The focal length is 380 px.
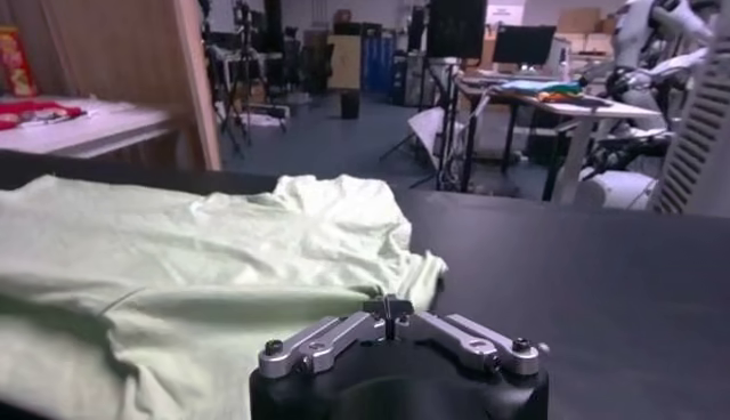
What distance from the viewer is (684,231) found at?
45.8 centimetres

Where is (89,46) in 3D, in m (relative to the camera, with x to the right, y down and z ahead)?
(-0.997, -0.611, 1.336)

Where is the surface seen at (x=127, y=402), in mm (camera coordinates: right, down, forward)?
(-138, 107, 214)

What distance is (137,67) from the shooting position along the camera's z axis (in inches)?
54.34

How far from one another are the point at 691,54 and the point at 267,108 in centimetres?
429.2

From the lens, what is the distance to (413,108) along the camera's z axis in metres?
6.002

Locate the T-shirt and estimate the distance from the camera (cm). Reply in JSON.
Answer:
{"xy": [193, 274], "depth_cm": 33.8}

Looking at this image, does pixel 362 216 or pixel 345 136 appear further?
pixel 345 136

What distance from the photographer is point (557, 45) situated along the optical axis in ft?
13.233

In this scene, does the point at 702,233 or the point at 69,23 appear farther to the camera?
the point at 69,23

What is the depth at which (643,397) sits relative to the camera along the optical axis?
24.1 cm

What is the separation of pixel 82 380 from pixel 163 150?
3.888 ft

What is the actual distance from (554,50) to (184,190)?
452.2 cm

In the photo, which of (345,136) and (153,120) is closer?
(153,120)

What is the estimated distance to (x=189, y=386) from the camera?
229 mm

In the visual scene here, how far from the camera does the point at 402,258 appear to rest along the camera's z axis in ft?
1.168

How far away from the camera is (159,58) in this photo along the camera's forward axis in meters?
1.374

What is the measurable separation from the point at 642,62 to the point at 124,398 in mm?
2844
